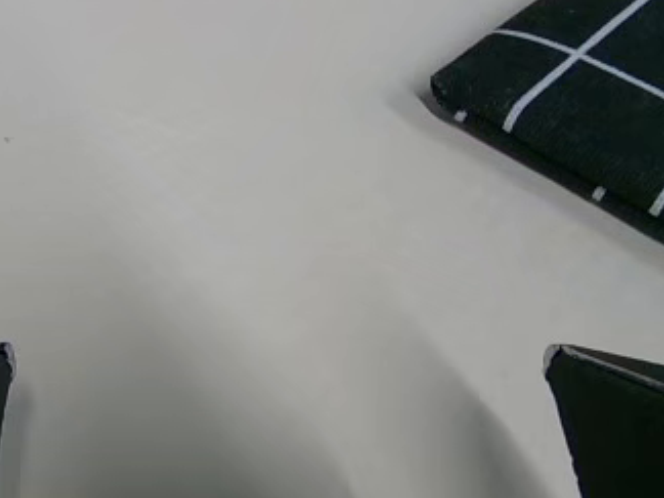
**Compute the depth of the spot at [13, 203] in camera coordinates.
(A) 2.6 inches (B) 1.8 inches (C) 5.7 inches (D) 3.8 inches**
(C) 5.7 inches

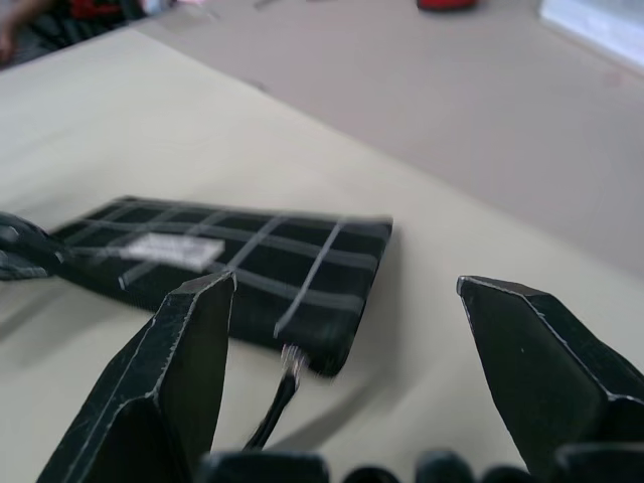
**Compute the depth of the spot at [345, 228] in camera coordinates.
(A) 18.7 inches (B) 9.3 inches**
(B) 9.3 inches

